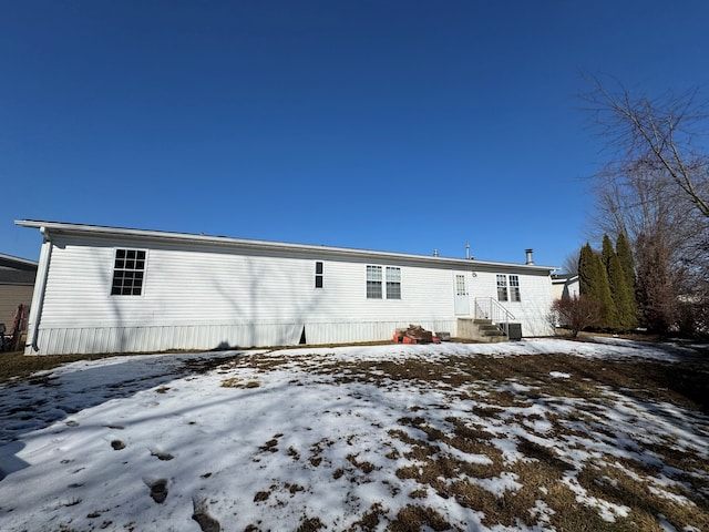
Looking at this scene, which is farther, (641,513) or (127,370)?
(127,370)

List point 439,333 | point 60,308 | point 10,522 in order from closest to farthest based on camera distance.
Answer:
point 10,522
point 60,308
point 439,333

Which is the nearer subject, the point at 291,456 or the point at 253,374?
the point at 291,456

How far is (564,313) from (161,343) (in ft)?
57.0

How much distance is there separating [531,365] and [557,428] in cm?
454

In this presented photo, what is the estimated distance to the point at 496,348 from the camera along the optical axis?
10266mm

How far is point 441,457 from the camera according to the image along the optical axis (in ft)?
9.86

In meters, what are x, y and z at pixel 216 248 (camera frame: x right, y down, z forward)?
(-4.87, -0.61, 10.66)

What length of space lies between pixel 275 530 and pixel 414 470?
1.31 metres

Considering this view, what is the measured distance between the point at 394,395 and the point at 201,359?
18.2 feet

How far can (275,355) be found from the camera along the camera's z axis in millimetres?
8719

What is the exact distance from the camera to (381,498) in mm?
2379

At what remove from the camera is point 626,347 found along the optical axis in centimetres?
1101

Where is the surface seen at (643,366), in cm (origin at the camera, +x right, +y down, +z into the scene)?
(750, 260, 785)

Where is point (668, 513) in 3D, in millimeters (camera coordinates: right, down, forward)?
(2377, 1874, 2287)

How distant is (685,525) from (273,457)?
3.28 metres

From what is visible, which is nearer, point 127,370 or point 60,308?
point 127,370

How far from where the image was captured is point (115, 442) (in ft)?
10.5

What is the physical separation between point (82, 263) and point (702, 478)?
43.7 ft

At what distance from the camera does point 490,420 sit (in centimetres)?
398

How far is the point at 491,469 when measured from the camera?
111 inches

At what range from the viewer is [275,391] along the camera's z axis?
5047mm

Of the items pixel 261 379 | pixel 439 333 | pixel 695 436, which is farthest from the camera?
pixel 439 333
